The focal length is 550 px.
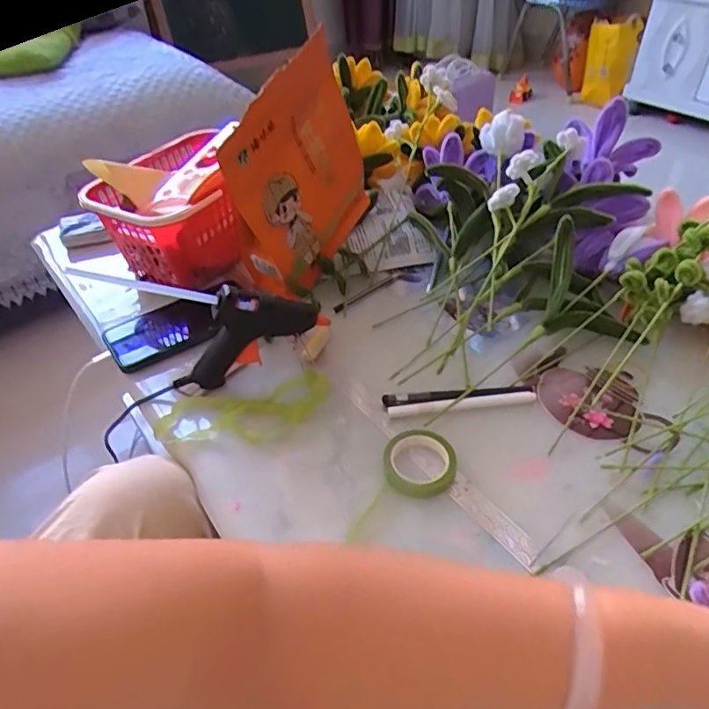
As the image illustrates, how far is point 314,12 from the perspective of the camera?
7.674ft

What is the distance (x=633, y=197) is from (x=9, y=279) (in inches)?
50.72

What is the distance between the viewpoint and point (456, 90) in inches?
75.80

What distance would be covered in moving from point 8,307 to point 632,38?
2.29m

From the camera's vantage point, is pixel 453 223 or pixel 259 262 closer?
pixel 259 262

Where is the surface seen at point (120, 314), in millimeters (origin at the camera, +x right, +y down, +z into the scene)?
(-294, -50, 688)

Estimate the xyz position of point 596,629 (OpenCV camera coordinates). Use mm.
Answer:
(105, 119, 238)

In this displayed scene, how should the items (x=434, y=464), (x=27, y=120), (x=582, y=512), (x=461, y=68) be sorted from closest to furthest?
(x=582, y=512)
(x=434, y=464)
(x=27, y=120)
(x=461, y=68)

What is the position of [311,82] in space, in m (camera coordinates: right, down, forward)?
(-0.042, -0.265, 0.534)

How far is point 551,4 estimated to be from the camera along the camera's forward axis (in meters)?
2.40

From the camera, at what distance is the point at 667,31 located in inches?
77.58

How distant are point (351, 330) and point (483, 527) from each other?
0.857 ft

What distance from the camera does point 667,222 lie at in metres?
0.63

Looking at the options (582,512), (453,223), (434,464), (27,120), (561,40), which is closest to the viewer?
(582,512)

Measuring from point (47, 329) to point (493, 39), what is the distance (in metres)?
2.29

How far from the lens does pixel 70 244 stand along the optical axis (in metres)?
0.78

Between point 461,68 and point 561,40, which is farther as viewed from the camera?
point 561,40

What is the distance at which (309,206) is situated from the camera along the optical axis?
2.005 feet

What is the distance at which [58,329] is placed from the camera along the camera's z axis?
1.39 metres

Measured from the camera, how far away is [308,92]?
1.750 ft

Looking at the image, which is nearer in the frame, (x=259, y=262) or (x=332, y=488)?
(x=332, y=488)

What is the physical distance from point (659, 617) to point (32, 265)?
1403mm

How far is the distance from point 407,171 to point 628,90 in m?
1.80
